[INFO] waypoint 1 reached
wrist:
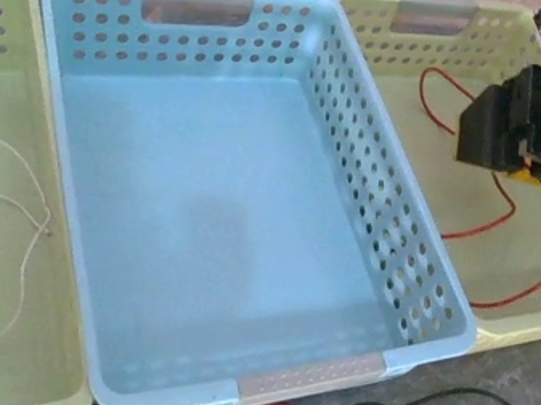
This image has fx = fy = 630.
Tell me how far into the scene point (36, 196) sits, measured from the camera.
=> 417 mm
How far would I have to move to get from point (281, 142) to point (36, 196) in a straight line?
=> 183 mm
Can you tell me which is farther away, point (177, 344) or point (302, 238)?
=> point (302, 238)
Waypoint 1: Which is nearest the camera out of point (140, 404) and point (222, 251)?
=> point (140, 404)
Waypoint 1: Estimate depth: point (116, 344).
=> 374 mm
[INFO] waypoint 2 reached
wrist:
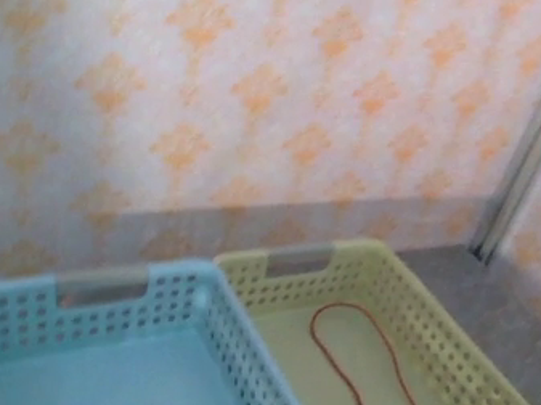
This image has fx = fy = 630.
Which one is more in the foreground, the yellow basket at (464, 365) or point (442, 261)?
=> the yellow basket at (464, 365)
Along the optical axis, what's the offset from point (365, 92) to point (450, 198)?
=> 164 mm
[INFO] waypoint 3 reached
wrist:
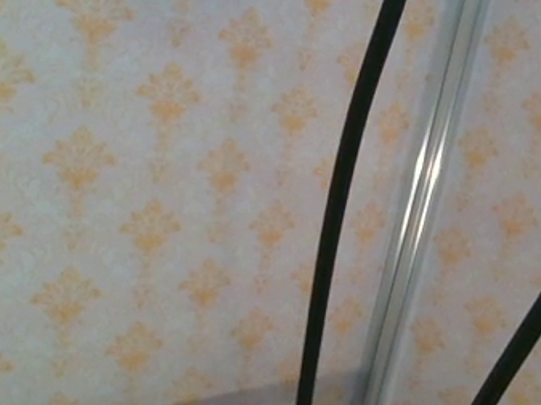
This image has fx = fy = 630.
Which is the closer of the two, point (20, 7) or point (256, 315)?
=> point (20, 7)
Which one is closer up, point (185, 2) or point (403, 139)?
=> point (185, 2)
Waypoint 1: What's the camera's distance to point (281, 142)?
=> 498 mm
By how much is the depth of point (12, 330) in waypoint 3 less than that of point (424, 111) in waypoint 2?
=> 190 mm
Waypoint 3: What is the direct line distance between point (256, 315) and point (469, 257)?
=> 265 mm
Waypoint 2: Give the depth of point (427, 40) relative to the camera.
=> 679 mm
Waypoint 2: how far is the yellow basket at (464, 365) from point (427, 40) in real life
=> 343 mm
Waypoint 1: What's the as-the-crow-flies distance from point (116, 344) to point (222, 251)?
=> 95 mm
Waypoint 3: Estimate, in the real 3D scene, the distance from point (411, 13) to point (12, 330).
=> 517 mm
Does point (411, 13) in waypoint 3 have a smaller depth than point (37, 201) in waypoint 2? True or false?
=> false
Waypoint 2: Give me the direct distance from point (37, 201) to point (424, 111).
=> 431 mm
